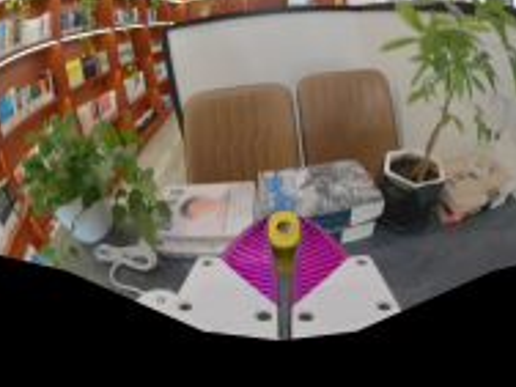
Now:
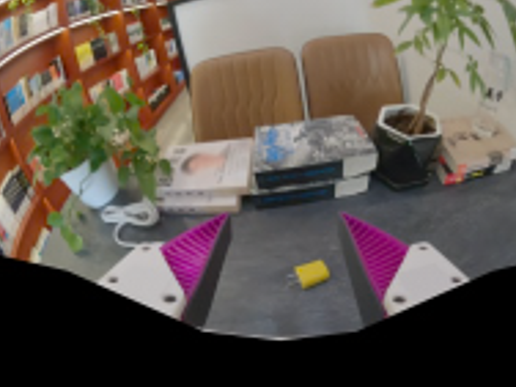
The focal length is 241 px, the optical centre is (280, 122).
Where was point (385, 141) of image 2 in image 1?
[392, 188]
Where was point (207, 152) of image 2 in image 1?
[207, 195]
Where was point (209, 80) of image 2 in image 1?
[204, 115]
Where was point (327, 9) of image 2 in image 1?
[321, 42]
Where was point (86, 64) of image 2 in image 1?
[75, 81]
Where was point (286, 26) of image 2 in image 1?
[280, 58]
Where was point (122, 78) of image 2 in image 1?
[110, 99]
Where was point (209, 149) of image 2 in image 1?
[209, 192]
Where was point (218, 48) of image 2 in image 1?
[210, 77]
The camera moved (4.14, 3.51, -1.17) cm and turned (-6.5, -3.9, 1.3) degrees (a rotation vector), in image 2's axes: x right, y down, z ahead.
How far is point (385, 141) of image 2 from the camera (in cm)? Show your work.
Match in image 1: (392, 188)
Lens distortion: too large to triangulate
Depth ≈ 37.9 cm
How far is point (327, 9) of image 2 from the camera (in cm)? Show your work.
Match in image 1: (321, 42)
Lens distortion: too large to triangulate
Depth ≈ 126.4 cm
